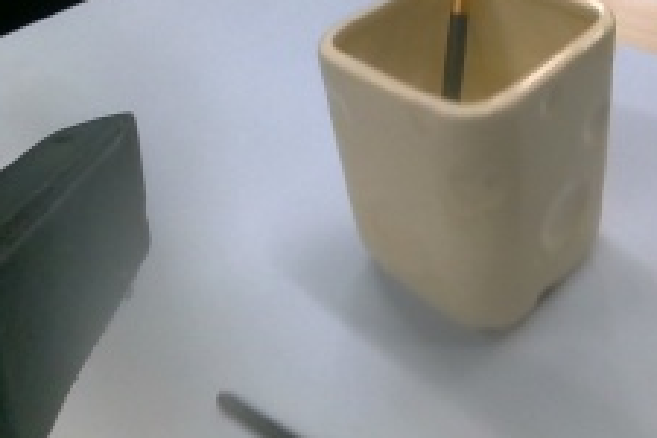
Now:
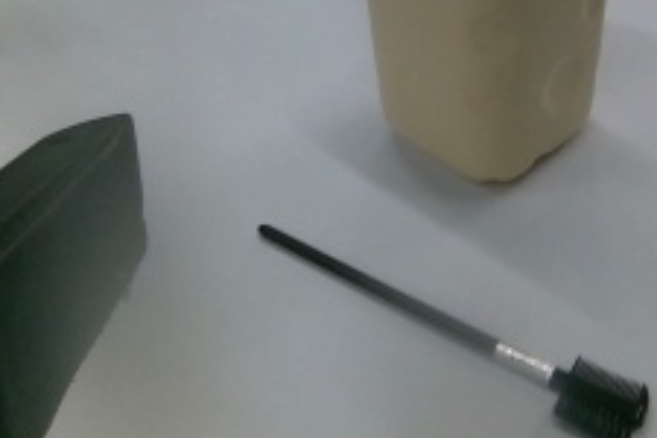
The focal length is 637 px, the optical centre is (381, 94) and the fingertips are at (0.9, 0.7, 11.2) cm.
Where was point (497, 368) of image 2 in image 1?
out of view
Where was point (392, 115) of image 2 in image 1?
[371, 247]
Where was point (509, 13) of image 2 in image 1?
[496, 157]
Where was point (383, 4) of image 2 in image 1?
[351, 135]
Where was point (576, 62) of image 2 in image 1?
[580, 189]
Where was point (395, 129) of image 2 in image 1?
[375, 260]
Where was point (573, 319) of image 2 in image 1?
out of view
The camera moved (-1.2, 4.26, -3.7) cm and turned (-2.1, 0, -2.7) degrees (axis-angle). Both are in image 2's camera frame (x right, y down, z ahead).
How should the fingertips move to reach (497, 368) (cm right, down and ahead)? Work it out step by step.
Match in image 1: out of view, so can't triangulate
Depth: about 21.8 cm
Right of the camera = (x - centre x) * depth / focal length = (497 - 381) * 21.8 / 637 = 4.0 cm
Down from the camera = (y - centre y) * depth / focal length = (368 - 94) * 21.8 / 637 = 9.4 cm
Offset = (right, down, depth) - fingertips = (4.0, 9.4, 21.8) - (0.9, 0.7, 11.2) = (3.1, 8.7, 10.6) cm
Would the fingertips close on that exact spot? no
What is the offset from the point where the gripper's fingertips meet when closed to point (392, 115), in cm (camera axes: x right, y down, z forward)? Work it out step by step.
Match in image 1: (371, 247)
Lens distortion: small
Corrected for the turn = (371, 247) rotated by (2.1, 0, 2.7) degrees = (364, 222)
Shift in y = 222 - 115 = 107 px
Pixels from centre = 222 - 94 = 128 px
Depth = (focal length * move down - pixels from centre * move ahead) / shift = (637 * 4.26 - 128 * (-3.7)) / 107 = (2713.62 - (-473.6)) / 107 = 3187.22 / 107 = 29.8 cm
Right of the camera = (x - centre x) * depth / focal length = (392 - 381) * 29.8 / 637 = 0.5 cm
Down from the camera = (y - centre y) * depth / focal length = (115 - 94) * 29.8 / 637 = 1.0 cm
Offset = (right, down, depth) - fingertips = (0.5, 1.0, 29.8) - (0.9, 0.7, 11.2) = (-0.4, 0.3, 18.6) cm
Would the fingertips close on that exact spot? no
